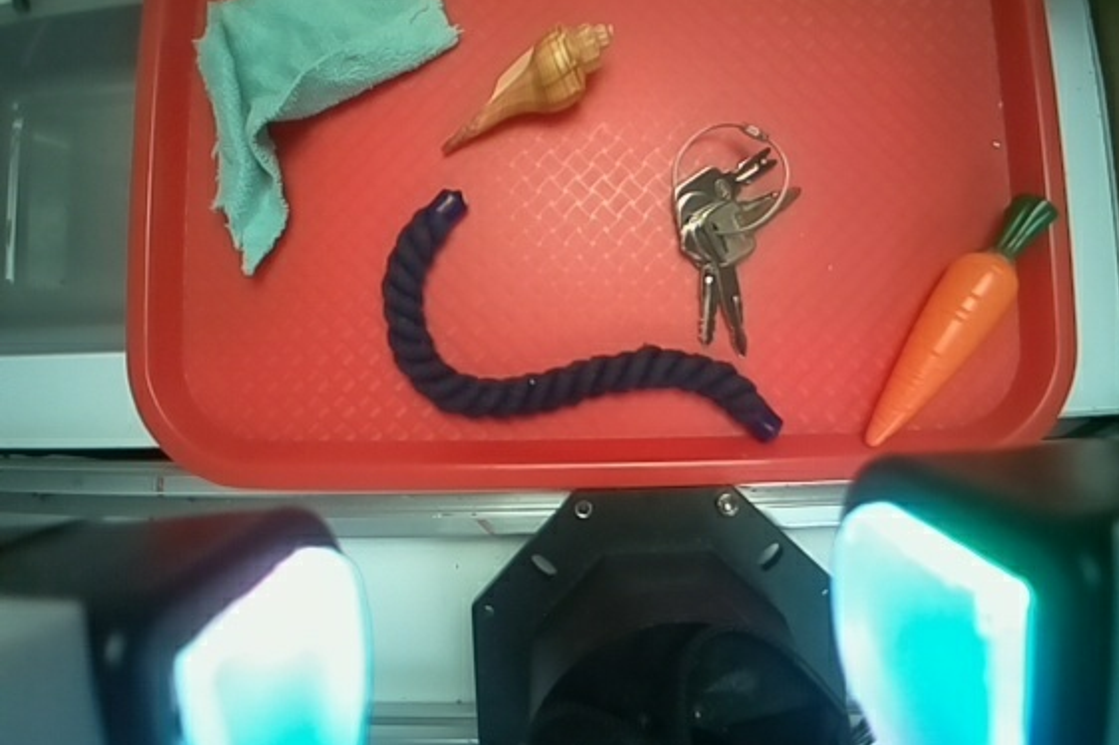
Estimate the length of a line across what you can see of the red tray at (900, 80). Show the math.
Real span ≈ 41.6 cm
Opposite edges: (136, 161), (1058, 161)
Span in pixels = 1058 − 136 = 922 px
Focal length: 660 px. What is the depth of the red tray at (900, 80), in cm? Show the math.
Distance from the camera = focal length × real span / span in pixels = 660 × 41.6 / 922 = 29.8 cm
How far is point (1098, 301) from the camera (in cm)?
29.8
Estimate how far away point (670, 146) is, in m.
0.295
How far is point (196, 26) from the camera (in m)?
0.297
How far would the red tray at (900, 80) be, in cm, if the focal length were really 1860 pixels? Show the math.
Distance from the camera = focal length × real span / span in pixels = 1860 × 41.6 / 922 = 83.9 cm
